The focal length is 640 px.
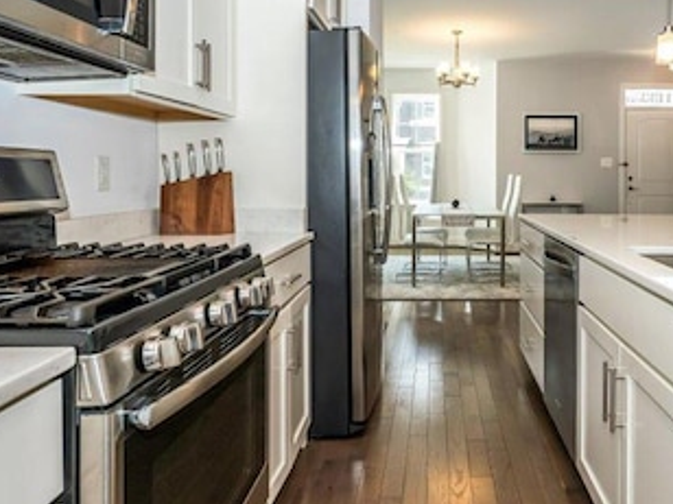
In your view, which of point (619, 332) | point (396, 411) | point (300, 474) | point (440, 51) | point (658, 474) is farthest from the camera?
point (440, 51)

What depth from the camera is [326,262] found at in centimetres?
269

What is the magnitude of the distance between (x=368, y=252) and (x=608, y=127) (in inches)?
243

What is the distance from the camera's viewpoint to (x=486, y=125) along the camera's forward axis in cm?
846

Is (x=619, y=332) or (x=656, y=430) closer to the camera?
(x=656, y=430)

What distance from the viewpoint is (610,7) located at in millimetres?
5141

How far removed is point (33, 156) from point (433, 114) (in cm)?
731

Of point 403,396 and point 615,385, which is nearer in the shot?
point 615,385

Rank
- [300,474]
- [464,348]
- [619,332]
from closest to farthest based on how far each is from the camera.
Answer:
[619,332]
[300,474]
[464,348]

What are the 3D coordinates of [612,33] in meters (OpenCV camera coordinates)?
(2.90, -2.29, 6.16)

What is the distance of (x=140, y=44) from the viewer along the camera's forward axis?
1.61 meters

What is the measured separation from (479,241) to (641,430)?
4934 millimetres

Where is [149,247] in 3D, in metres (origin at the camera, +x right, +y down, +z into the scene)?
(-0.48, -0.02, 1.82)

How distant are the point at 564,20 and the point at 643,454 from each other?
5198mm

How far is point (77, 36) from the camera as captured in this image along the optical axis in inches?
54.3

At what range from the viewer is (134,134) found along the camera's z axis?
237 centimetres

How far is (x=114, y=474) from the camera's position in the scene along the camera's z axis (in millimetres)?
1022

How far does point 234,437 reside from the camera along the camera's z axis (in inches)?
60.0

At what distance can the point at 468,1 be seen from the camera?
5.11 metres

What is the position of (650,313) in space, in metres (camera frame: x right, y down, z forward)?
(0.73, 0.14, 1.42)

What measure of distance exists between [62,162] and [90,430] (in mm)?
1201

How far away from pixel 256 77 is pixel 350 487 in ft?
5.26

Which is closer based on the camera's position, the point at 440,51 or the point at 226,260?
the point at 226,260
